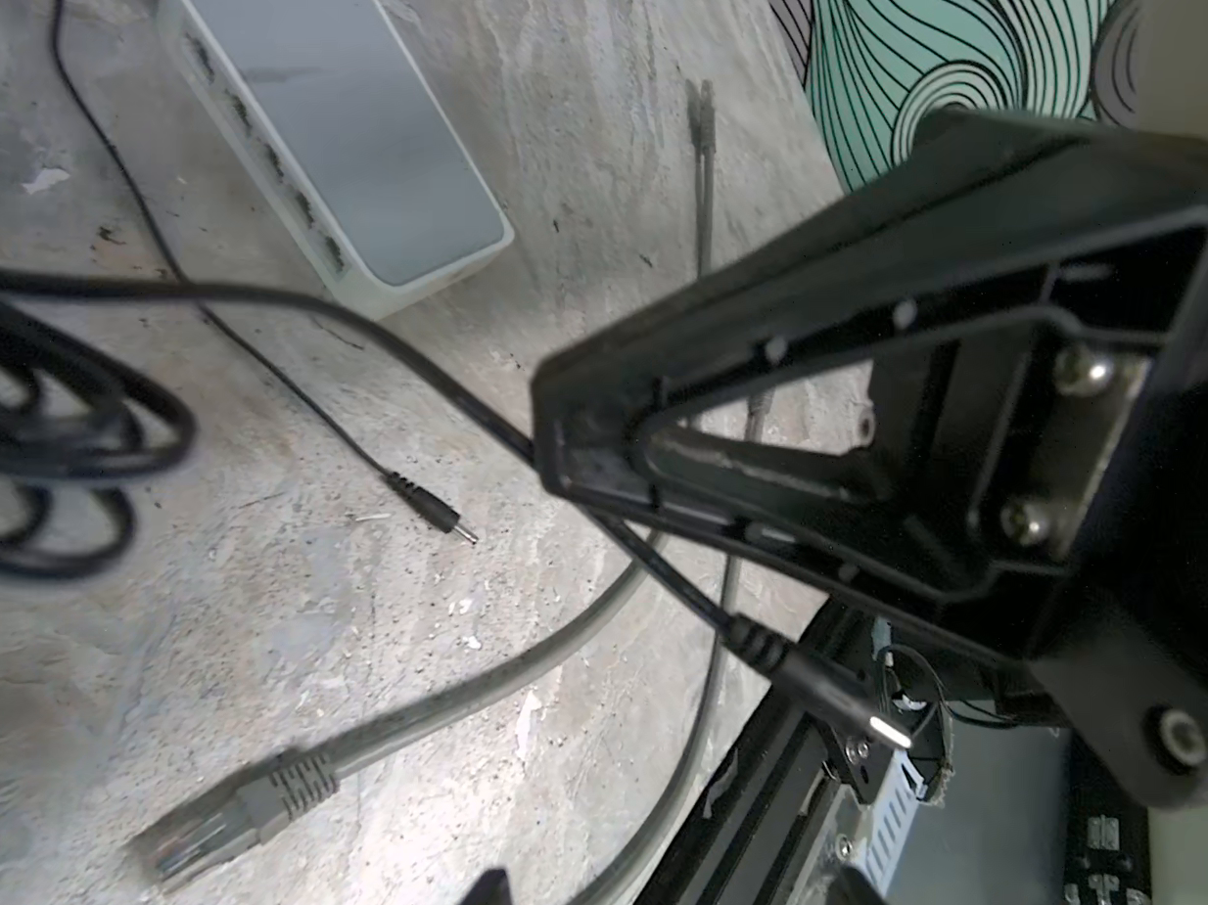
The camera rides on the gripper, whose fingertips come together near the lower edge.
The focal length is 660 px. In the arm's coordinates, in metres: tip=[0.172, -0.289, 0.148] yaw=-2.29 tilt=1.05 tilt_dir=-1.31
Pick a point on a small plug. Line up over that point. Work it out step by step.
Small plug: at (419, 498)
Going straight down, the gripper lands at: (312, 835)
Gap right in the picture ≈ 0.016 m
Gap up in the picture ≈ 0.098 m
Picture right, in the arm's axes = (cos(yaw), sin(yaw)) = (cos(-2.29), sin(-2.29)) = (-0.659, -0.752)
Picture up, in the arm's axes = (-sin(yaw), cos(yaw)) = (0.752, -0.659)
Move = gap right * picture right + gap up * picture up = 0.016 * (-0.659, -0.752) + 0.098 * (0.752, -0.659) = (0.063, -0.077) m
Target = tip + move = (0.172, -0.289) + (0.063, -0.077) = (0.235, -0.366) m
Distance to move = sqrt(0.063^2 + (-0.077)^2) = 0.099 m
Lined up before moving (within 0.02 m)? 0.099 >= 0.02, so no
